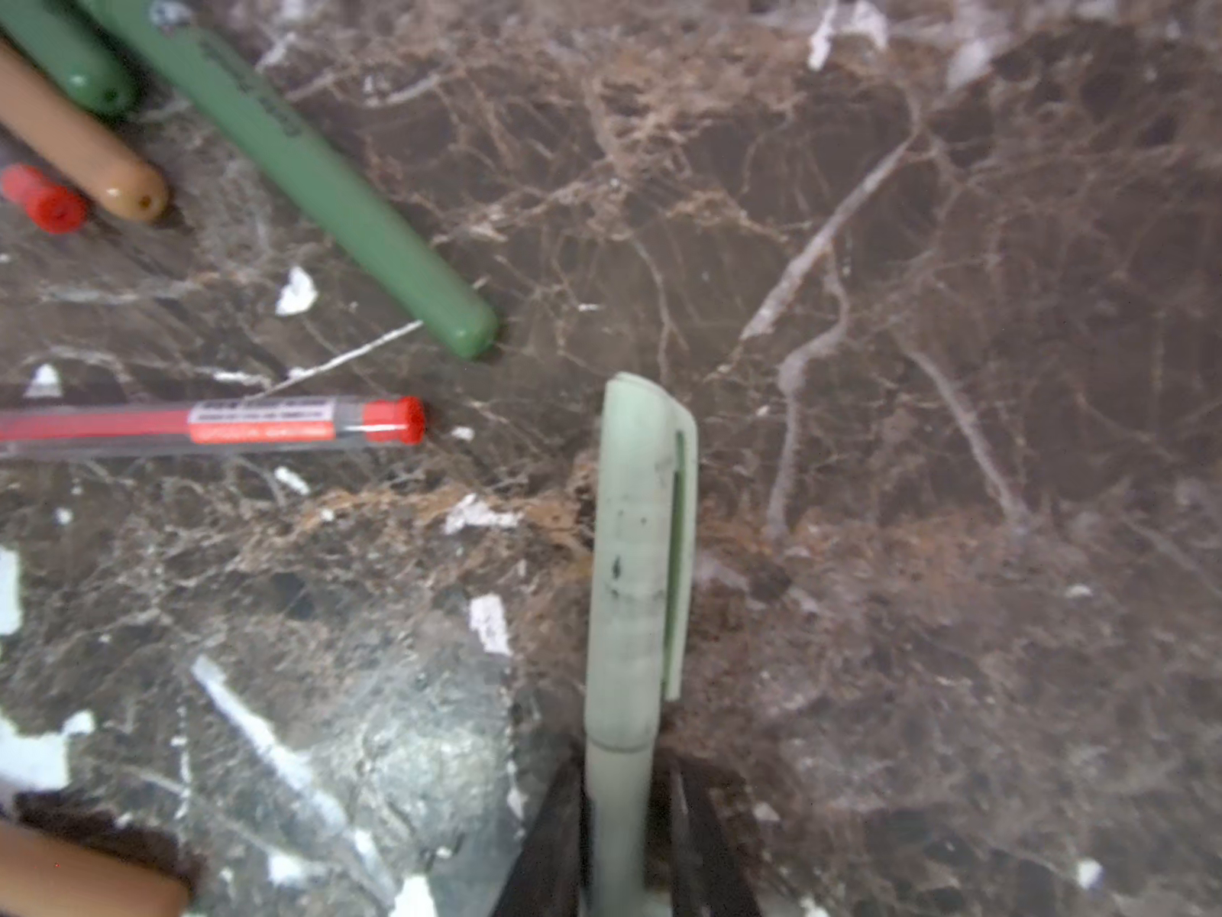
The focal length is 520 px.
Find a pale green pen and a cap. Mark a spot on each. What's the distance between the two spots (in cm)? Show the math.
Pale green pen: at (647, 437), depth ≈ 8.6 cm
Cap: at (392, 418), depth ≈ 9.0 cm
Difference in the image plane ≈ 4.4 cm
Depth difference = 9.0 - 8.6 = 0.4 cm
Total distance = √(difference in the image plane² + depth difference²) = √(4.4² + 0.4²) = 4.4 cm
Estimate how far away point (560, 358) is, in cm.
9.6
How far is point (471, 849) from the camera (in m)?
0.100
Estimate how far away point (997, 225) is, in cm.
9.3
